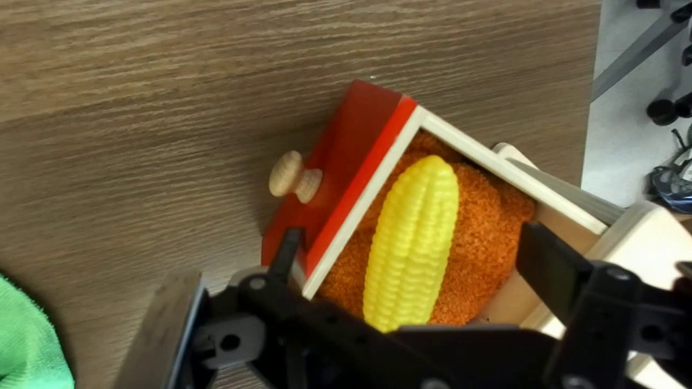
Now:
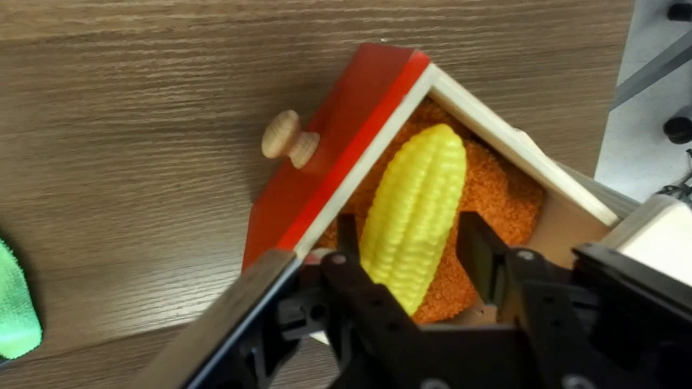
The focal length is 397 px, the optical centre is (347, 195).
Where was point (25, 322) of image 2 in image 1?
[58, 375]
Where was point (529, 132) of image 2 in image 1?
[515, 144]
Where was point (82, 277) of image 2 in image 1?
[109, 326]
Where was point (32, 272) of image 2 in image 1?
[62, 326]
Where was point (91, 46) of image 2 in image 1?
[105, 113]
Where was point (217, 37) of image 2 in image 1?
[219, 91]
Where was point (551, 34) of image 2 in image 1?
[526, 54]
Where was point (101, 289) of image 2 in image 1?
[128, 335]
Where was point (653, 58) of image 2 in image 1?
[628, 45]
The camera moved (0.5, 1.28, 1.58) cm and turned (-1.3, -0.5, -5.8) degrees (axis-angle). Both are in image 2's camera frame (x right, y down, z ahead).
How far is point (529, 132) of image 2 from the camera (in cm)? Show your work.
Same point in image 1: (515, 144)
Lens distortion: small
Corrected for the turn = (515, 144) rotated by (1.3, 0.5, 5.8) degrees = (524, 152)
Disparity in y = 152 − 132 = 20 px
Pixels from centre = 152 − 195 = -43 px
Depth = (focal length × move down − pixels from centre × move ahead) / disparity = (397 × 1.28 − (-43) × 1.58) / 20 = (508.16 − (-67.94)) / 20 = 576.1 / 20 = 28.8 cm
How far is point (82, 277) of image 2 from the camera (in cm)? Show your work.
Same point in image 1: (109, 326)
Lens distortion: small
Corrected for the turn = (109, 326) rotated by (1.3, 0.5, 5.8) degrees = (104, 291)
Disparity in x = 104 − 82 = 22 px
Pixels from centre = 104 − 347 = -243 px
Depth = (focal length × move right − pixels from centre × move ahead) / disparity = (397 × 0.5 − (-243) × 1.58) / 22 = (198.5 − (-383.94)) / 22 = 582.44 / 22 = 26.5 cm
